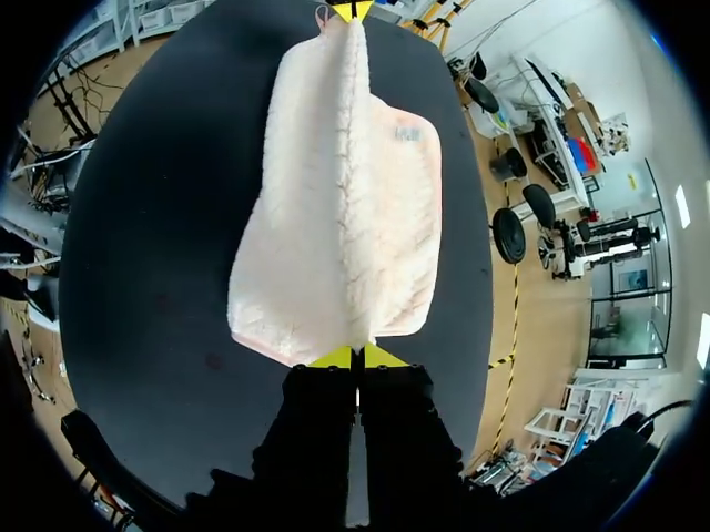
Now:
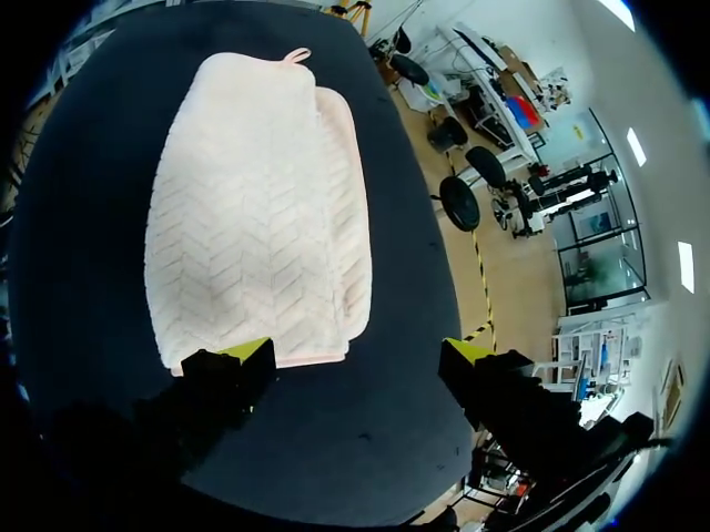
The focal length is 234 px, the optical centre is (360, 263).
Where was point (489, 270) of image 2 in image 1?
[523, 306]
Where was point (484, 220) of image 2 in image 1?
[528, 255]
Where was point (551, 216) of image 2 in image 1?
[592, 264]
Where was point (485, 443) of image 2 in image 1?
[474, 473]
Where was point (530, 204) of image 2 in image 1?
[574, 248]
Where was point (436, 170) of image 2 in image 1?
[493, 198]
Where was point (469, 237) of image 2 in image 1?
[512, 270]
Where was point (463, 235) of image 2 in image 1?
[506, 266]
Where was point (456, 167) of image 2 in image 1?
[511, 199]
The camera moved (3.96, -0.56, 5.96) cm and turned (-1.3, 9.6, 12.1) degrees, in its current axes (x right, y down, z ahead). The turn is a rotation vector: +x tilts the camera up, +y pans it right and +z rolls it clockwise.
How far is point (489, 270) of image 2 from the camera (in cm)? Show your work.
Match in image 1: (523, 306)
Lens distortion: too large to triangulate
Estimated depth ≈ 172.5 cm
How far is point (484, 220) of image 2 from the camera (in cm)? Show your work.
Match in image 1: (528, 255)
Lens distortion: too large to triangulate
Estimated depth ≈ 183.3 cm
